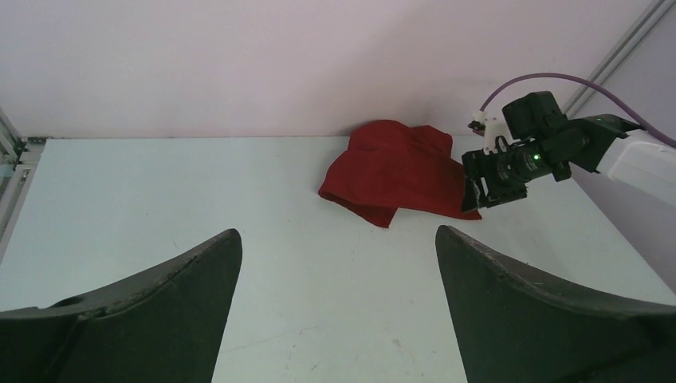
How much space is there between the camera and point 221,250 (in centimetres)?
12.5

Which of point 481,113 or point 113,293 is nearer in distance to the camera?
point 113,293

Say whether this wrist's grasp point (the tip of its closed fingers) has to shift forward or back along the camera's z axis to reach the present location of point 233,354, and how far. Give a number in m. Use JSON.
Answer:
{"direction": "forward", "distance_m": 0.281}

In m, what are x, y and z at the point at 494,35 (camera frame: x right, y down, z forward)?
(0.298, -0.303, 0.654)

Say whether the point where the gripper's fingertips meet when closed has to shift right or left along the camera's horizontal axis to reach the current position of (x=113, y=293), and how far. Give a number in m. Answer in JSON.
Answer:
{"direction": "left", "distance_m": 0.050}

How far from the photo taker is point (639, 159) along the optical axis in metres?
0.388

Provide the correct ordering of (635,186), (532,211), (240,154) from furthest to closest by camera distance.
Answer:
(532,211)
(240,154)
(635,186)

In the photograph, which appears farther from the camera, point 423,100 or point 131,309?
point 423,100

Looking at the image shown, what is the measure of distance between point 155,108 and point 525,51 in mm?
731

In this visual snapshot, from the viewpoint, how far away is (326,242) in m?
0.569

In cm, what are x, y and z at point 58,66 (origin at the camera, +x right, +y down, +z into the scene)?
(-41.9, -18.8, 50.6)

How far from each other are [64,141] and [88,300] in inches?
26.53

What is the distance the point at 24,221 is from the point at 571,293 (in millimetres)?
645

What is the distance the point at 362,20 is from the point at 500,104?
1.393ft

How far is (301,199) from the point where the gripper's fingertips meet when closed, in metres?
0.470

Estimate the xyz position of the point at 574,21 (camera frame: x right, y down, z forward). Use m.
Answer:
(0.468, -0.340, 0.676)

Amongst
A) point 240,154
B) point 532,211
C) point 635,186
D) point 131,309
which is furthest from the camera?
point 532,211

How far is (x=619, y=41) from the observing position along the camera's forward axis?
0.745 metres

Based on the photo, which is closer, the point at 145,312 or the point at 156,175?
the point at 145,312

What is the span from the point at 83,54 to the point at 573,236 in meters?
0.938

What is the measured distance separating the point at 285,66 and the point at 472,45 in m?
0.362

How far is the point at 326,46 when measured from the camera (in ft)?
1.923

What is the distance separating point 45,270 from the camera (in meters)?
0.446

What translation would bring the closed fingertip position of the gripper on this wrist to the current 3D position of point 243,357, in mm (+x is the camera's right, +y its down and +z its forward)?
(-120, 190, 282)

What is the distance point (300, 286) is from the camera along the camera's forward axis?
50.9cm

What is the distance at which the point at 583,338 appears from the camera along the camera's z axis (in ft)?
0.192

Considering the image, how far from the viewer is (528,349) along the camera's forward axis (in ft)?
0.250
